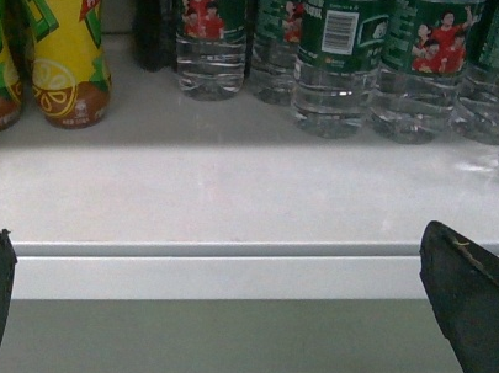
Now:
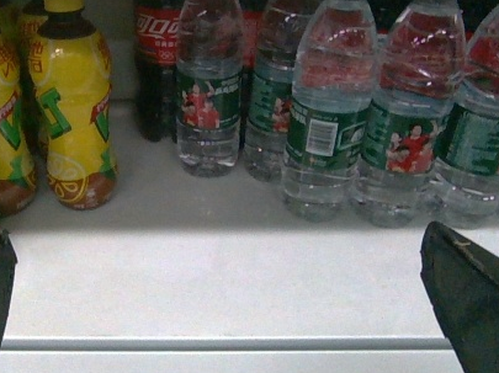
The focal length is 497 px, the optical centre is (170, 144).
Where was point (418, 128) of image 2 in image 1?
[450, 16]
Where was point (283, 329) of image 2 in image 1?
[300, 235]
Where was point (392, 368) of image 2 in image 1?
hidden
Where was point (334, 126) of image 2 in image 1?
[354, 16]
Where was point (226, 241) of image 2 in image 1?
[232, 156]
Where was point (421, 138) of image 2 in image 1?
[453, 29]
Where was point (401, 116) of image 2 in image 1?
[431, 2]
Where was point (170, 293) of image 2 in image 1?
[169, 202]
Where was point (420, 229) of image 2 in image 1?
[448, 145]
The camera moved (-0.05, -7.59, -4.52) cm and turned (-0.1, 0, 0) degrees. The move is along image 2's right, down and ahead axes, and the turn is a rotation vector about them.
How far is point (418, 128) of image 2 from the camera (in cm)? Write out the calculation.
Match in image 1: (450, 16)
Lens distortion: small
Without the rotation = (450, 16) rotated by (0.1, 0, 0) degrees = (450, 15)
Disparity in y = 15 − 128 = -113 px
Pixels from centre = 15 − 144 = -129 px
Depth = (focal length × move down − pixels from centre × move ahead) / disparity = (497 × (-7.59) − (-129) × (-4.52)) / (-113) = (-3772.23 − 583.08) / (-113) = -4355.31 / (-113) = 38.5 cm
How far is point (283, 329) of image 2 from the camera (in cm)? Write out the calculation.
Match in image 1: (300, 235)
Lens distortion: small
Without the rotation = (300, 235) rotated by (0.1, 0, 0) degrees = (300, 234)
Disparity in y = 234 − 329 = -95 px
Pixels from centre = 234 − 144 = 90 px
Depth = (focal length × move down − pixels from centre × move ahead) / disparity = (497 × (-7.59) − 90 × (-4.52)) / (-95) = (-3772.23 − (-406.8)) / (-95) = -3365.43 / (-95) = 35.4 cm
